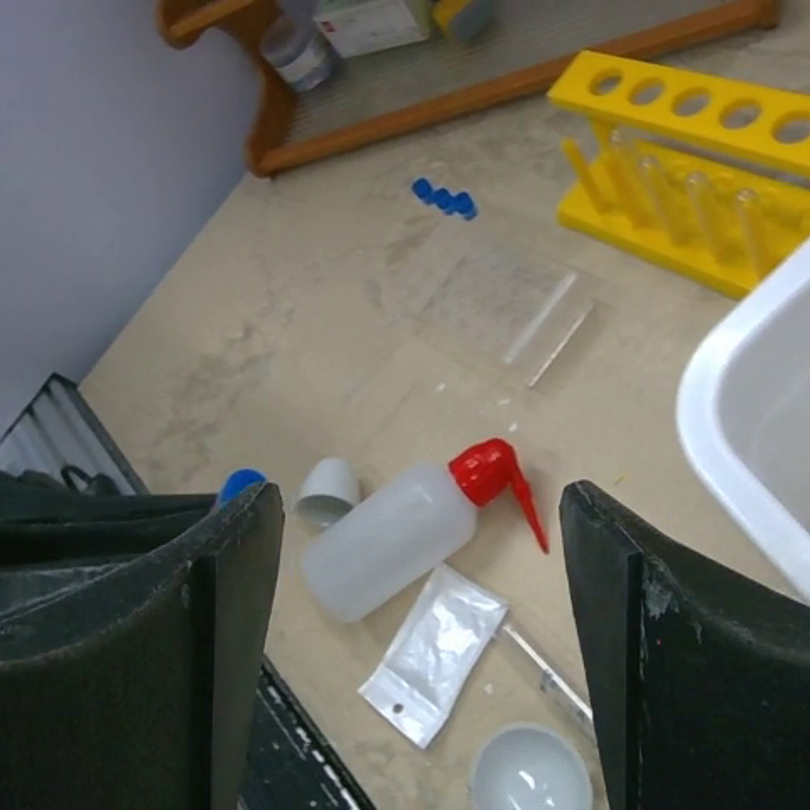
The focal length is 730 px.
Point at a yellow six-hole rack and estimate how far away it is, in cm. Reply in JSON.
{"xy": [729, 161], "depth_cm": 39.7}
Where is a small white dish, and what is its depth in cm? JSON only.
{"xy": [532, 775], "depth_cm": 37.5}
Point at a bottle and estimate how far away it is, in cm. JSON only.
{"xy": [407, 527], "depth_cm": 43.7}
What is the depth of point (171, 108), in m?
0.744
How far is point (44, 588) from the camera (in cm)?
20.2
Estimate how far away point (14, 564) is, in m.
0.215
